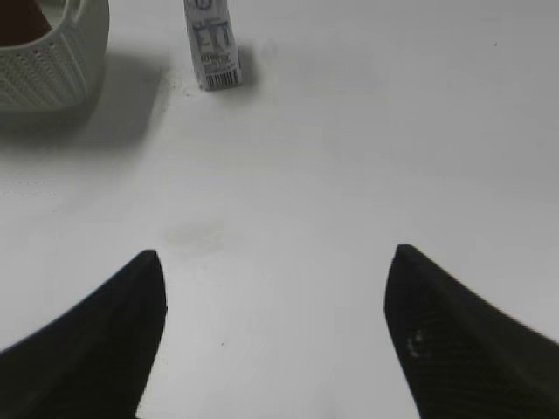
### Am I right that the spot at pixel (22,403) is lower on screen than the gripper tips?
Yes.

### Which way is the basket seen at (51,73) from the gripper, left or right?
Left, as far as I can tell.

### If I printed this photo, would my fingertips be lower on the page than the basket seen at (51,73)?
Yes.

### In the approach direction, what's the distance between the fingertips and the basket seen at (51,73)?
Approximately 25.7 cm.

